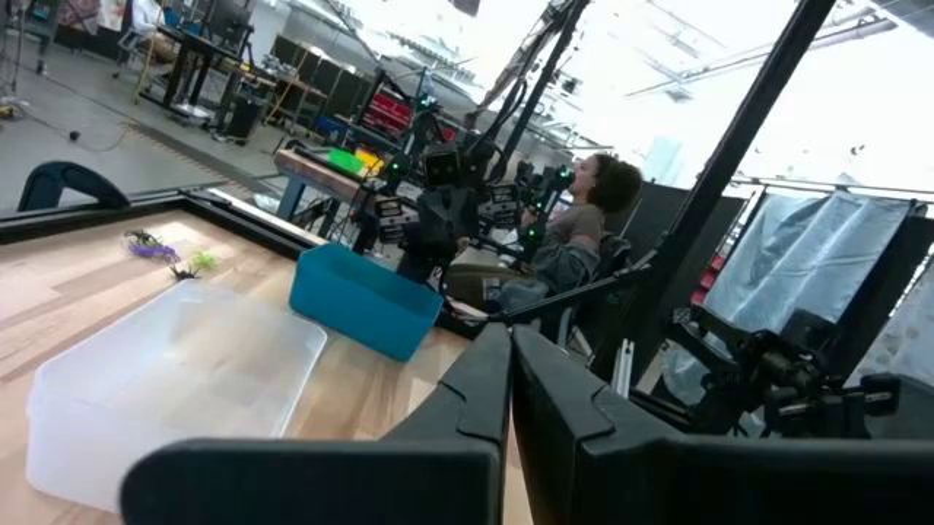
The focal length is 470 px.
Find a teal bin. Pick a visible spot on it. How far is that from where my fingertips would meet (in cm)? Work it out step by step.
Where the fingertips would meet: at (513, 349), depth ~ 11.0 cm
Teal bin: at (361, 299), depth ~ 57.0 cm
Forward = object depth - fingertip depth = 57.0 - 11.0 = 46.0 cm
Right of the fingertips ~ -14.1 cm
Down from the fingertips ~ 2.1 cm
Total distance = sqrt(forward**2 + right**2 + down**2) = sqrt(46.0**2 + (-14.1)**2 + 2.1**2) = 48.2 cm
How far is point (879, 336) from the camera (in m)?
2.00
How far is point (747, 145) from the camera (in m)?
0.72
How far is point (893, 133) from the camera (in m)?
2.42
